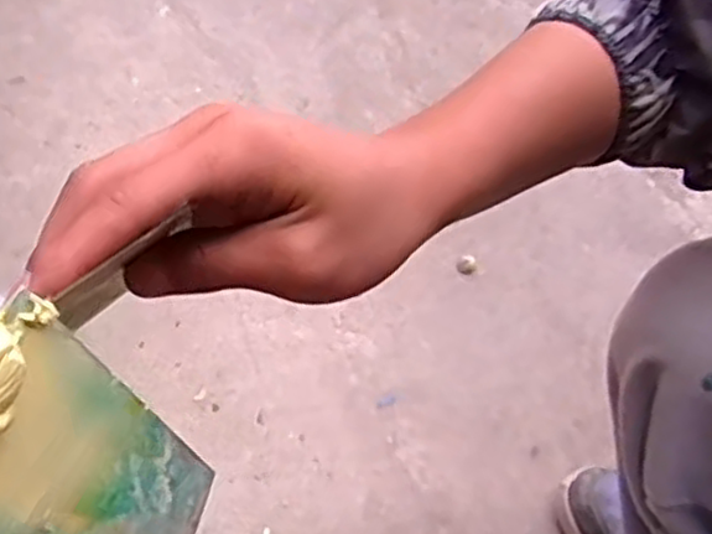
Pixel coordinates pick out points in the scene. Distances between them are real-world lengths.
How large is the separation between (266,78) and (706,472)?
82.4 centimetres

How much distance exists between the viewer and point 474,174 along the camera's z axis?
1.042ft

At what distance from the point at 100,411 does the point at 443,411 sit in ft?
2.203

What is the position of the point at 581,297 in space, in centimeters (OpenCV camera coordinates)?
(25.1, 3.5, 99.1)

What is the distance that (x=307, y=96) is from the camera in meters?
1.108

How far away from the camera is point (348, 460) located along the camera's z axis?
2.689 ft

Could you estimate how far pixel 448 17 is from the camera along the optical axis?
49.97 inches

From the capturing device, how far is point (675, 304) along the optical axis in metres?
0.419

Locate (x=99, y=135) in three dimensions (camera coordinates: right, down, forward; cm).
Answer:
(-31.9, -16.4, 105.1)

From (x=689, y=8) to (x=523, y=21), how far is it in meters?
0.997

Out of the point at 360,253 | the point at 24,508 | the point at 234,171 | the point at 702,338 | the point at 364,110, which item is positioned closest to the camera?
the point at 24,508

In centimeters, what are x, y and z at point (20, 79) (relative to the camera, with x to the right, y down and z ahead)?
(-44.7, -25.0, 111.6)

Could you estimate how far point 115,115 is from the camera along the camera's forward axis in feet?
3.517

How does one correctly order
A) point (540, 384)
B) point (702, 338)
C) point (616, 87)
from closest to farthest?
point (616, 87), point (702, 338), point (540, 384)

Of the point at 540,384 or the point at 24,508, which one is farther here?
the point at 540,384

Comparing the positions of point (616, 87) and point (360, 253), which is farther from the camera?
point (616, 87)

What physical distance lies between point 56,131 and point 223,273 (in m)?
0.857

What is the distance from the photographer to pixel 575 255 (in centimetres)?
103.3

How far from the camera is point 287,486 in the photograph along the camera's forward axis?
782 millimetres

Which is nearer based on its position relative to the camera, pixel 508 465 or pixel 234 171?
pixel 234 171

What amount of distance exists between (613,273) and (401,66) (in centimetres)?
39.6

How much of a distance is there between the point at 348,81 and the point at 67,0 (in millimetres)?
448

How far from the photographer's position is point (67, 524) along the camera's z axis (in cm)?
20.8
